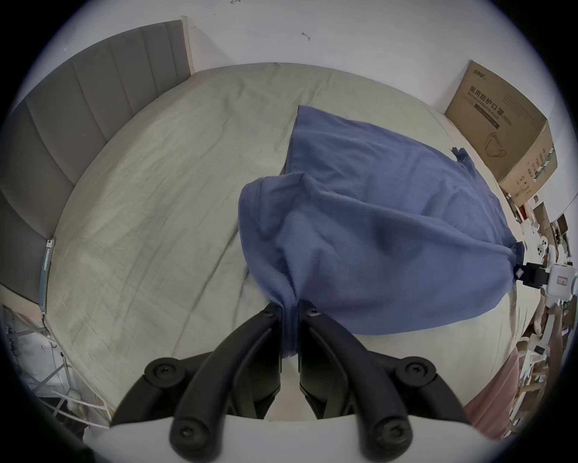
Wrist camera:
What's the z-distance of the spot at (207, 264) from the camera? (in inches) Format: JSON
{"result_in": 5.5}
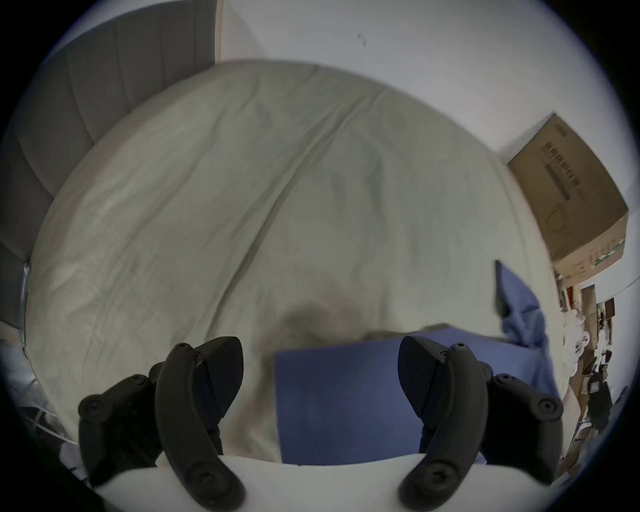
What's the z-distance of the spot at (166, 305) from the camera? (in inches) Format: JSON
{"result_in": 4.2}
